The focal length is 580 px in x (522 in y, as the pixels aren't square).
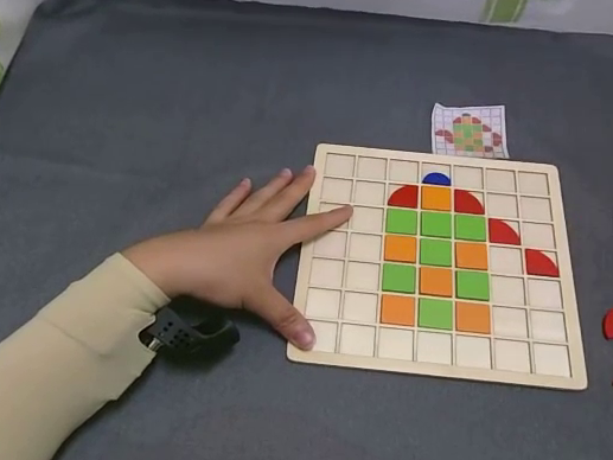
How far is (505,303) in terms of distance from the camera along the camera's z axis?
0.460 metres

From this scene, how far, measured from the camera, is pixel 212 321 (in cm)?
41.6

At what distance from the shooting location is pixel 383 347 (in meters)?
0.443

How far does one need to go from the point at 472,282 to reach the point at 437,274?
28 mm

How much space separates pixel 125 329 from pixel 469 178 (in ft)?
1.069

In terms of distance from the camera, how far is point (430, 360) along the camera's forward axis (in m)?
0.438

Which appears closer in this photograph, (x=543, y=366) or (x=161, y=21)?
(x=543, y=366)

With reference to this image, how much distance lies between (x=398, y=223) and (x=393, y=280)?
2.30 inches

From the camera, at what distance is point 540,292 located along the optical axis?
466mm

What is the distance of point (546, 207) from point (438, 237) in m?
0.106

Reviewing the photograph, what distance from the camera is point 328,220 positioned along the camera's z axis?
486 millimetres

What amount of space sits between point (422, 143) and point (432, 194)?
2.54 inches

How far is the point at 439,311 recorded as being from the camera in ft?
1.491

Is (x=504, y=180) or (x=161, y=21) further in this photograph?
(x=161, y=21)

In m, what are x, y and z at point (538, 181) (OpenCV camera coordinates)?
(0.212, -0.049, 0.521)

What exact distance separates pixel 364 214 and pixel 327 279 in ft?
0.244

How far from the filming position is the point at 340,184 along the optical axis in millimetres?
514

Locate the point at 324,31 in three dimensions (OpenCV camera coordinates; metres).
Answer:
(0.019, -0.239, 0.615)

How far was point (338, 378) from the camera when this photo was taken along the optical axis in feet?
1.424

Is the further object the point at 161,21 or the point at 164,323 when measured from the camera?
the point at 161,21

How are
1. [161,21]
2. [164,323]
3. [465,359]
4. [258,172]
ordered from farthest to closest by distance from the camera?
[161,21]
[258,172]
[465,359]
[164,323]

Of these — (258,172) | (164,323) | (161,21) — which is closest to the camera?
(164,323)

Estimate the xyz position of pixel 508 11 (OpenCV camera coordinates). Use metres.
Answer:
(0.211, -0.253, 0.586)
